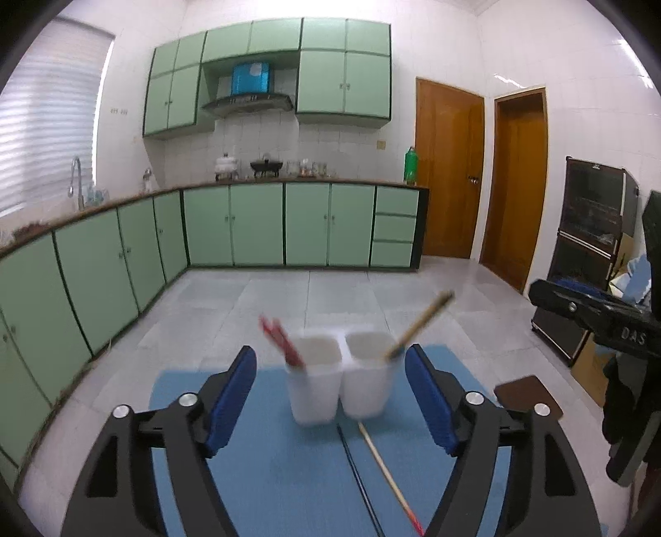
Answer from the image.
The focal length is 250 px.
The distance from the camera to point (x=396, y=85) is 193.6 cm.
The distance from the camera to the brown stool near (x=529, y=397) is 61.6 cm.
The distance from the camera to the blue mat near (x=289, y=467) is 25.9 cm.
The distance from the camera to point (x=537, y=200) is 169.1 cm.
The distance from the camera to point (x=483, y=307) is 168.7 cm.
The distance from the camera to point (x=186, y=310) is 149.6 cm.
